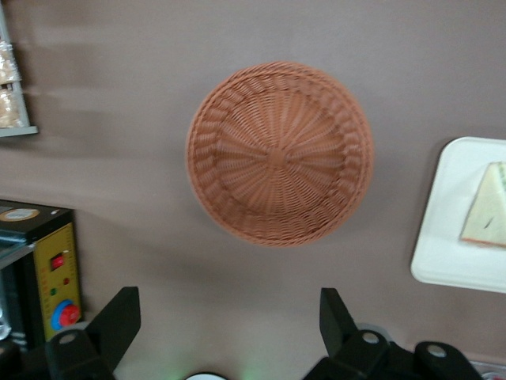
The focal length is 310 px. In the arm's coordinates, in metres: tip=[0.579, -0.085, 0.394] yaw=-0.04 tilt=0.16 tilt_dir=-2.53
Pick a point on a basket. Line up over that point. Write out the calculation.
Basket: at (279, 153)
Going straight down, the gripper lands at: (275, 167)
Gap right in the picture: about 0.007 m
Gap up in the picture: about 0.024 m
Picture right, in the arm's axes = (cos(yaw), sin(yaw)) = (cos(-0.04), sin(-0.04)) = (0.999, -0.040)
Picture up, in the arm's axes = (-sin(yaw), cos(yaw)) = (0.040, 0.999)
Move = gap right * picture right + gap up * picture up = 0.007 * (0.999, -0.040) + 0.024 * (0.040, 0.999) = (0.008, 0.024) m
New position = tip + move = (0.579, -0.085) + (0.008, 0.024) = (0.587, -0.061) m
Distance to move = sqrt(0.008^2 + 0.024^2) = 0.025 m
Lined up before moving (within 0.02 m)? 0.025 >= 0.02, so no
